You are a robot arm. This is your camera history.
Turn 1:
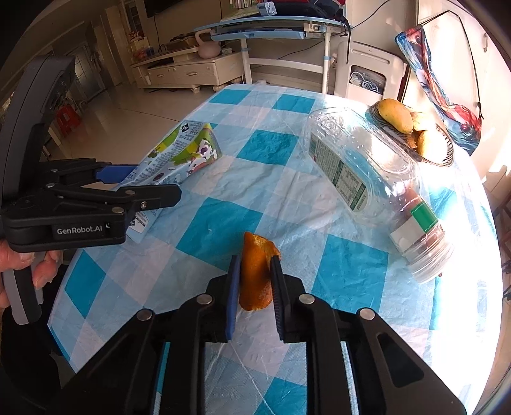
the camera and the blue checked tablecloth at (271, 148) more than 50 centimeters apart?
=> Nope
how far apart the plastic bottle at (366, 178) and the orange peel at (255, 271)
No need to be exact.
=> About 9 centimeters
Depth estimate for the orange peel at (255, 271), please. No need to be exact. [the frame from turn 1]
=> About 12 centimeters
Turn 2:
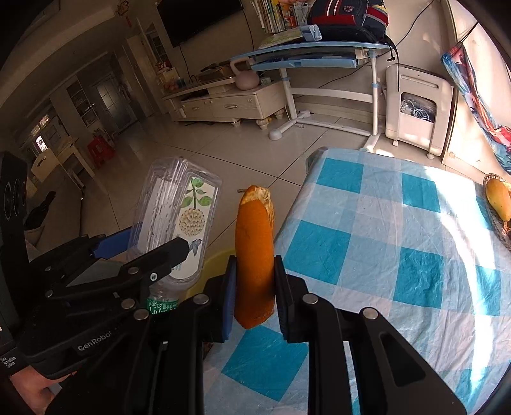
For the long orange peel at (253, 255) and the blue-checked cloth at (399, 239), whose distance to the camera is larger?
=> The blue-checked cloth
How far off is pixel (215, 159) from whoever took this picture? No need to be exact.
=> About 124 centimeters
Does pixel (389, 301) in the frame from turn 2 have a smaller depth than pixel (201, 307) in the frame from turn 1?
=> Nope
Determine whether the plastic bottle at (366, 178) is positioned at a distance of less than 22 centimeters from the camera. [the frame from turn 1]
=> Yep
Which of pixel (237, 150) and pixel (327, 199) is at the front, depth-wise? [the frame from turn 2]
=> Pixel (327, 199)
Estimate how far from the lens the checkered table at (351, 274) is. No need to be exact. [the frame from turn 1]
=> About 13 centimeters
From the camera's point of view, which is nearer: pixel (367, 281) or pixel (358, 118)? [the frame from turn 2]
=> Pixel (367, 281)
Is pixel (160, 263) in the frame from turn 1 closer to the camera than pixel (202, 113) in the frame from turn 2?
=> Yep
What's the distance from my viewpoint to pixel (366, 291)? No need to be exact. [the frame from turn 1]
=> About 12 centimeters
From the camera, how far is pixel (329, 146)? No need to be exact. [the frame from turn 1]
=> About 14 centimeters
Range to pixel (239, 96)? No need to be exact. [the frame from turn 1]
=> About 29 centimeters
